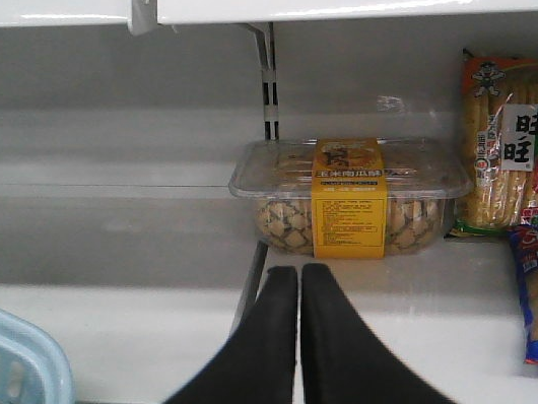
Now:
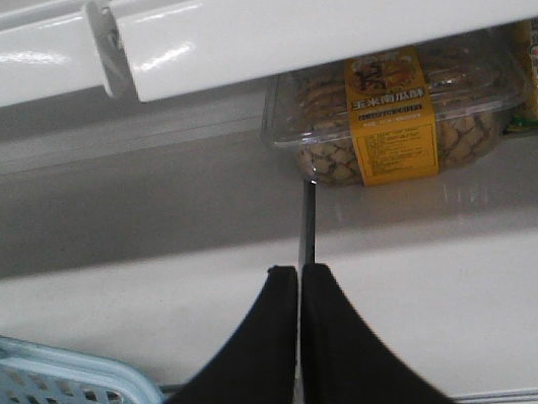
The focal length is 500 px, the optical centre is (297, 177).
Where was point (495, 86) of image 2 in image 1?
[443, 181]
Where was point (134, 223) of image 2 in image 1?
[78, 255]
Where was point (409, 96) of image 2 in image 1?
[367, 175]
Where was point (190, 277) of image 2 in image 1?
[122, 308]
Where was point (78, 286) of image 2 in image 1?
[2, 299]
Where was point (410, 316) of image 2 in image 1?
hidden
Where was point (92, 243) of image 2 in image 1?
[29, 265]
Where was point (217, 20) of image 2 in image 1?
out of view
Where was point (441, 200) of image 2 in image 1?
[382, 278]
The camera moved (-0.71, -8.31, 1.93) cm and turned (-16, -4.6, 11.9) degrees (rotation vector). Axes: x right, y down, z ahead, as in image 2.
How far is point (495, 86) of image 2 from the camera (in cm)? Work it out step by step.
Match in image 1: (443, 181)
Lens distortion: small
Corrected for the turn = (443, 181) rotated by (16, 4.6, -11.9) degrees = (478, -1)
Disparity in y = -1 − 86 = -87 px
Pixels from centre = -1 − 177 = -178 px
Depth = (focal length × move down − pixels from centre × move ahead) / disparity = (500 × (-8.31) − (-178) × 1.93) / (-87) = (-4155 − (-343.54)) / (-87) = -3811.46 / (-87) = 43.8 cm
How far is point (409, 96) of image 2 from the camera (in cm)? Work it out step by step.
Match in image 1: (367, 175)
Lens distortion: small
Corrected for the turn = (367, 175) rotated by (16, 4.6, -11.9) degrees = (396, 11)
Disparity in y = 11 − 96 = -85 px
Pixels from centre = 11 − 177 = -166 px
Depth = (focal length × move down − pixels from centre × move ahead) / disparity = (500 × (-8.31) − (-166) × 1.93) / (-85) = (-4155 − (-320.38)) / (-85) = -3834.62 / (-85) = 45.1 cm
